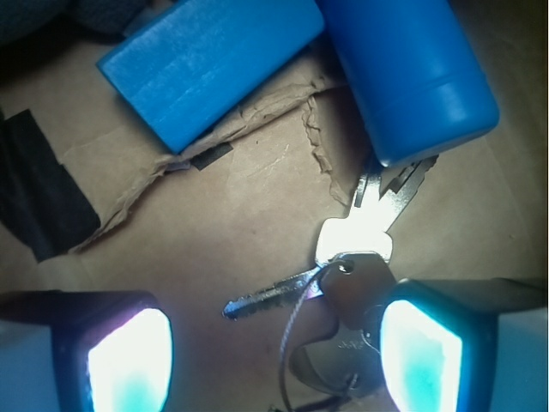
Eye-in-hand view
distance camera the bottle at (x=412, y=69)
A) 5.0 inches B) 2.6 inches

B

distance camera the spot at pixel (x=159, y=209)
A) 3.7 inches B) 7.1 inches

A

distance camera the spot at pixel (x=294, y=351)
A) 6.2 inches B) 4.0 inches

B

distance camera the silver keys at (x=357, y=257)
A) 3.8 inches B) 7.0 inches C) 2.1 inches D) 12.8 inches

A

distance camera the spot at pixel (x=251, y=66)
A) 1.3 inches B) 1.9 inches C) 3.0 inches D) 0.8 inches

C

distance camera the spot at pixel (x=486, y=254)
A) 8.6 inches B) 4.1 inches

B

